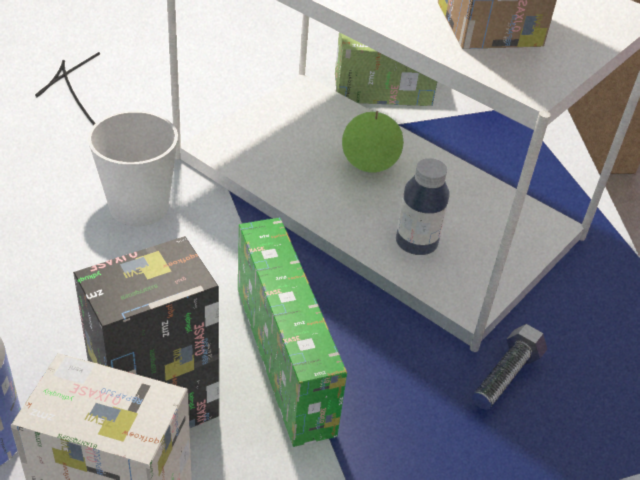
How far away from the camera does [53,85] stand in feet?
3.682

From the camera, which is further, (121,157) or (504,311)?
(121,157)

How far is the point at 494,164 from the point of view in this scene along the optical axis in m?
1.069

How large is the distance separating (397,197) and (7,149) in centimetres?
44.9

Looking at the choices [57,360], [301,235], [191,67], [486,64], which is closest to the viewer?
[57,360]

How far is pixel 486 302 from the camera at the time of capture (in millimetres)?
808

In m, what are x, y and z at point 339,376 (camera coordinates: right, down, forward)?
(0.016, 0.109, 0.712)

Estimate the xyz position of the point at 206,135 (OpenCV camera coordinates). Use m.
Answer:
(-0.132, -0.122, 1.040)

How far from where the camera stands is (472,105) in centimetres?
116.0

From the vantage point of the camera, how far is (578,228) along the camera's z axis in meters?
0.970

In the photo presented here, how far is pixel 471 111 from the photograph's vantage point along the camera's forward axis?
1.150m

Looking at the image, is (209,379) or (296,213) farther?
(296,213)

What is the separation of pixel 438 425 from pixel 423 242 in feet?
0.657

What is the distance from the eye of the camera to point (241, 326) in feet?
2.817

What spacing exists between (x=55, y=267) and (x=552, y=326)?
499 millimetres

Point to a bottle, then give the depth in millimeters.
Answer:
[423, 208], 877 millimeters

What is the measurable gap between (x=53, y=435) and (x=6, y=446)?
0.662 feet

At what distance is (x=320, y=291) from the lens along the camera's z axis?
89.7 centimetres
